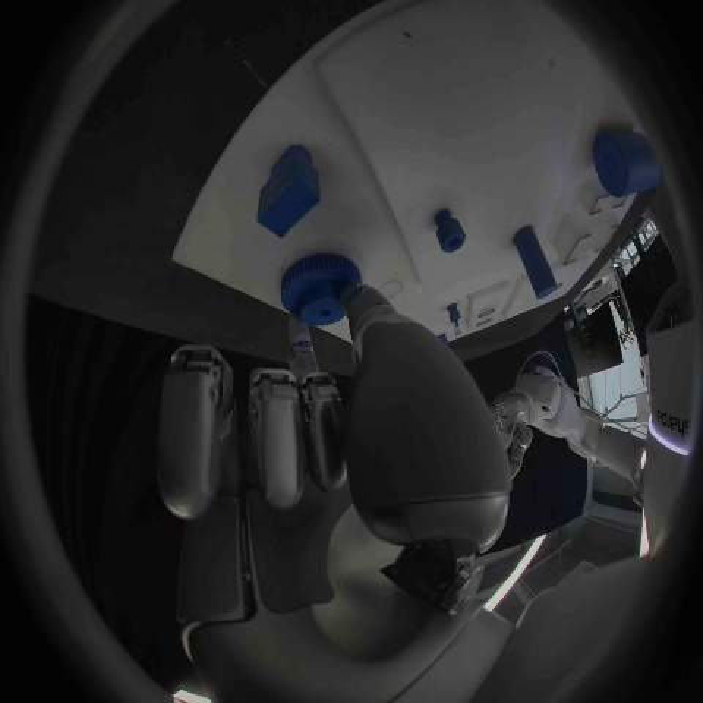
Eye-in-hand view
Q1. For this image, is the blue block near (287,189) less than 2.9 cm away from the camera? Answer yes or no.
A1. no

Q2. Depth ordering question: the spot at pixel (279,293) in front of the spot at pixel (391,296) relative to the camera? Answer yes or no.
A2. yes

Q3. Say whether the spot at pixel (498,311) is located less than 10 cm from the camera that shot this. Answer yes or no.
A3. no

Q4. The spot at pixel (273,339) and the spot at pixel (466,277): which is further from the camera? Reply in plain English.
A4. It's the spot at pixel (273,339).

